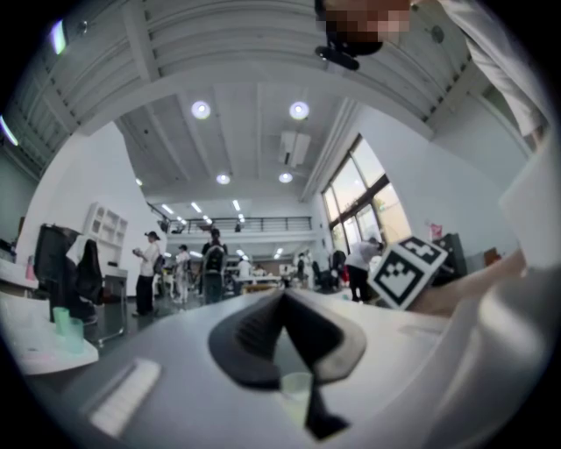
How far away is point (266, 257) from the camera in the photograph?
275.34 inches

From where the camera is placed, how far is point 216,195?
6.042 m

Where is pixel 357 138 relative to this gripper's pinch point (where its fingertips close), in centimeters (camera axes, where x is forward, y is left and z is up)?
(325.3, -237.9, 277.8)

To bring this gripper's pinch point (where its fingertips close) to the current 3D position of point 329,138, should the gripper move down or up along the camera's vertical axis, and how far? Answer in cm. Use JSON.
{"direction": "up", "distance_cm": 286.8}

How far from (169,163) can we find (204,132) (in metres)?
2.362

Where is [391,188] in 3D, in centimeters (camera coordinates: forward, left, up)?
(256.7, -264.7, 85.8)

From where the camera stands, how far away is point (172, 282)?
3.191 metres

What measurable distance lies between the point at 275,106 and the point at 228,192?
4.328m

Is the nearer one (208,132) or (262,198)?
(208,132)

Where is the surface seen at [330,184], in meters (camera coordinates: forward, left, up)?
(5.369, -2.109, 1.734)

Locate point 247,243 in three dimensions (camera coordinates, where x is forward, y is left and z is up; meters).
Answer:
(5.862, 1.532, -0.858)

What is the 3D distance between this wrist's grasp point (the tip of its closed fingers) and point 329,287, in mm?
5256

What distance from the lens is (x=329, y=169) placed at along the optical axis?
4.735 meters

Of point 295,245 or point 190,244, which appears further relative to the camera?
point 295,245

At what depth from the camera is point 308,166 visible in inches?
233.95

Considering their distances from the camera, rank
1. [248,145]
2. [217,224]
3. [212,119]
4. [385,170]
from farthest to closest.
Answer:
[217,224], [248,145], [212,119], [385,170]

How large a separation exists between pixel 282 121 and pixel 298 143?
1005mm

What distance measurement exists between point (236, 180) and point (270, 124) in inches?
129.93

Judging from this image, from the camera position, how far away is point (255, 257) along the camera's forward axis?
6825mm

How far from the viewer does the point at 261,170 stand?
6151 mm

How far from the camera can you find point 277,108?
11.693ft

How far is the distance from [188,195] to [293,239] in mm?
5610

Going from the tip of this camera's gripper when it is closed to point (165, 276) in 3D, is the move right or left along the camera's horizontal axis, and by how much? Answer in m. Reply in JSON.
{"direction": "left", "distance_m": 3.616}

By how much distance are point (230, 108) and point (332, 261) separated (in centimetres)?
627.1

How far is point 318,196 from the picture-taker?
20.024 ft

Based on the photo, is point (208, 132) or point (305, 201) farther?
point (305, 201)

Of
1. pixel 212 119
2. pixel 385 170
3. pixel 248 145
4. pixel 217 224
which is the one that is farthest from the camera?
pixel 217 224
